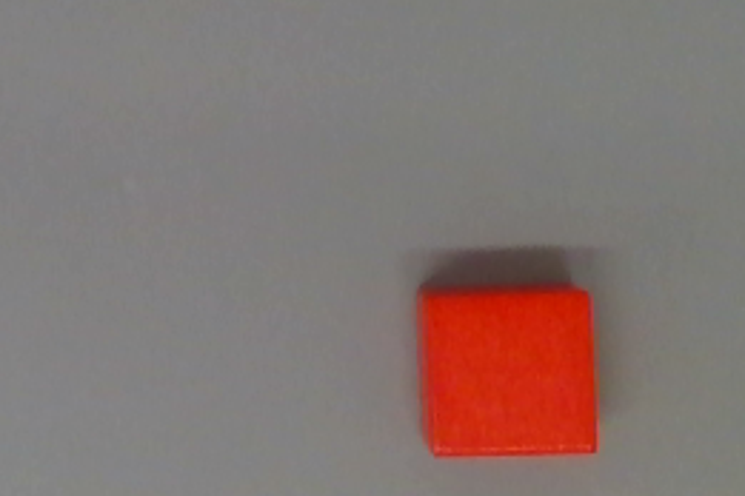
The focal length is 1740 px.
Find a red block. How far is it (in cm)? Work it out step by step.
Position in the image: (509, 352)
Edges: (420, 376), (594, 367)
Apparent span = sqrt((594 - 420)^2 + (376 - 367)^2) = 174 px
Physical span ≈ 4.6 cm
Depth = focal length * physical span / apparent span = 1740 * 4.6 / 174 = 46.0 cm
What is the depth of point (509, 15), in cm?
49.2
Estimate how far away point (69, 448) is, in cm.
49.6
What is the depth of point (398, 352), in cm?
49.3
